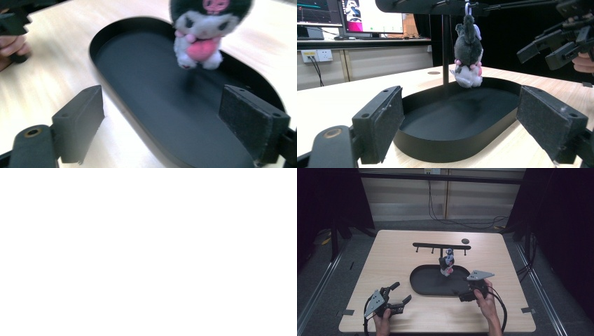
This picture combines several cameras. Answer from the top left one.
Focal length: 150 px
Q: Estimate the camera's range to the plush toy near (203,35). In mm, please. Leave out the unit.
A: 155
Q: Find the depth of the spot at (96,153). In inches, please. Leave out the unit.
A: 6.8
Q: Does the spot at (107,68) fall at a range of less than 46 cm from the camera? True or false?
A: True
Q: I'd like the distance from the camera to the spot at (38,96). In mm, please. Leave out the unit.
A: 228
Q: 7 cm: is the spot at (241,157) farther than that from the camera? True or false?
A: True
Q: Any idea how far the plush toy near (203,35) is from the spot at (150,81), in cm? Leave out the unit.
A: 10.3
